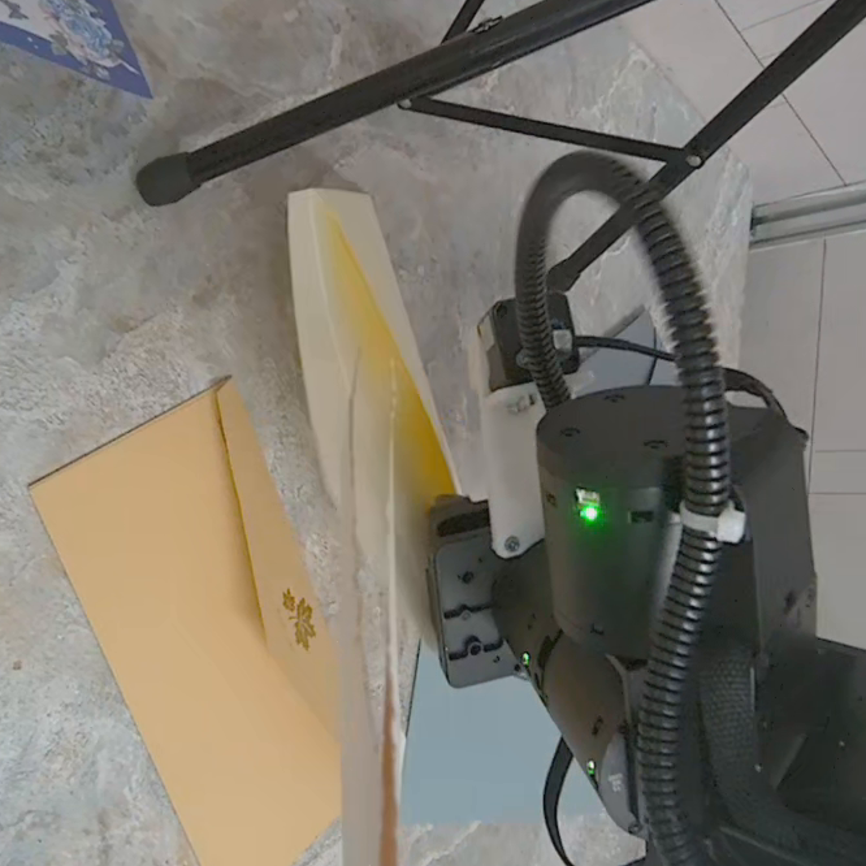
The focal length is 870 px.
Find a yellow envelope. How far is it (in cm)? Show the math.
Location: (164, 515)
Endpoints: (129, 432), (315, 839)
Size in the image = √((315 - 129)² + (839 - 432)²) = 447 px
Actual size ≈ 21.6 cm
Distance from the camera = focal length × actual size / size in the image = 870 × 21.6 / 447 = 42.0 cm
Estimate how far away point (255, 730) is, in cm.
42.0
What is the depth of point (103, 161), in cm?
36.8
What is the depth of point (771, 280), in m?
0.871
